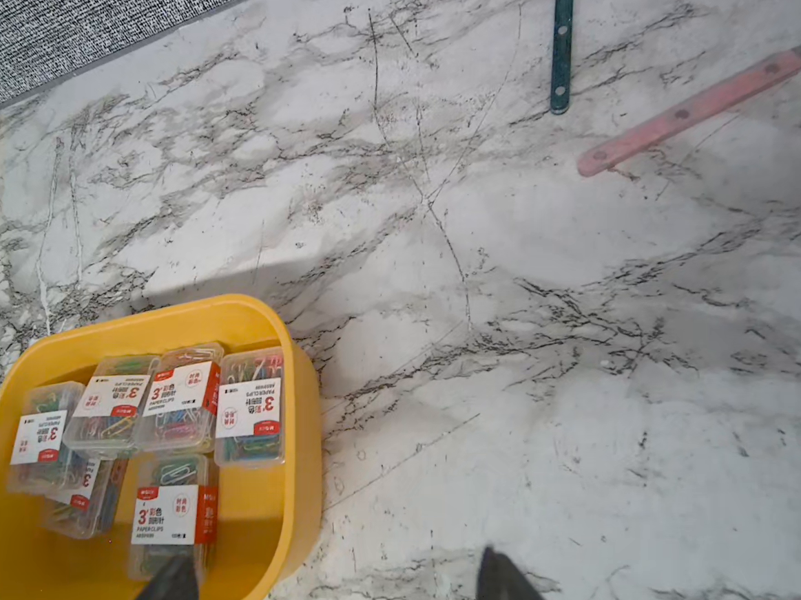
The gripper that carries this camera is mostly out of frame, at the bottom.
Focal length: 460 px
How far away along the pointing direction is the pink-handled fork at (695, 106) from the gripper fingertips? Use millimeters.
232 millimeters forward.
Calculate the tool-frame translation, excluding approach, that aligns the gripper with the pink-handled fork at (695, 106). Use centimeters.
Move 21 centimeters right and 7 centimeters up.
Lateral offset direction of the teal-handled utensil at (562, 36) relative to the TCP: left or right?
Right!
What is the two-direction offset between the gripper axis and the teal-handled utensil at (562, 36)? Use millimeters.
Move 153 millimeters right and 110 millimeters up.
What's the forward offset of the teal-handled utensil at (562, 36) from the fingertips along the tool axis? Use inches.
12 inches from the fingertips.
